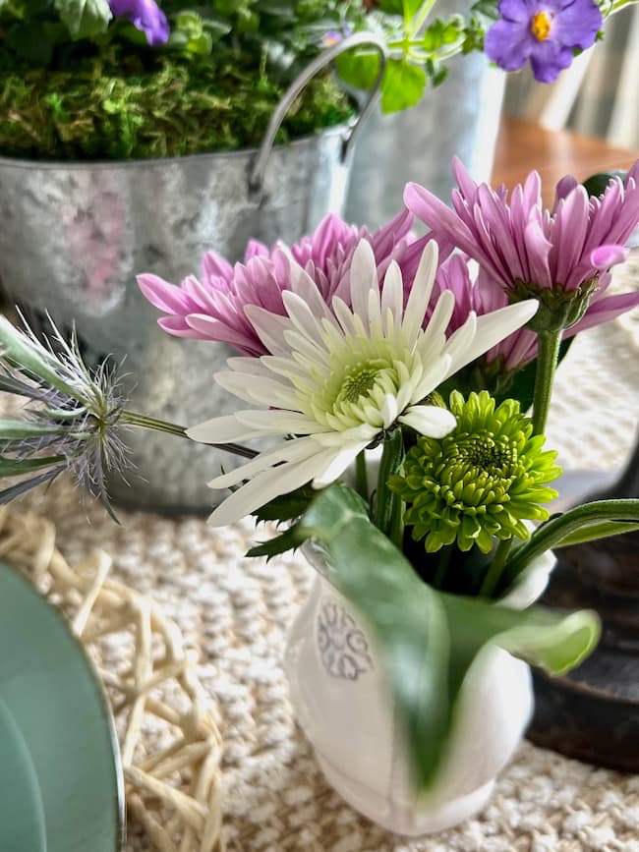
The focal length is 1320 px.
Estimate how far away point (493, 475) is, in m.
0.320
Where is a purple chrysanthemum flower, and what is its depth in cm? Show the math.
Pixel: (267, 280)
Opposite edges: (159, 319), (409, 229)
Size in pixels = √((409 - 159)² + (319 - 229)²) = 266 px
True size ≈ 6.9 cm
Depth = focal length · true size / size in pixels = 1320 · 6.9 / 266 = 34.2 cm
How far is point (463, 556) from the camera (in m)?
0.378
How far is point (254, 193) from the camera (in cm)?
53.4
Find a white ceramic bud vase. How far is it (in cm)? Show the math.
Pixel: (374, 724)
Opposite edges: (285, 657), (505, 764)
Size in pixels = √((505 - 285)² + (764 - 657)²) = 245 px
True size ≈ 7.5 cm
Depth = focal length · true size / size in pixels = 1320 · 7.5 / 245 = 40.4 cm
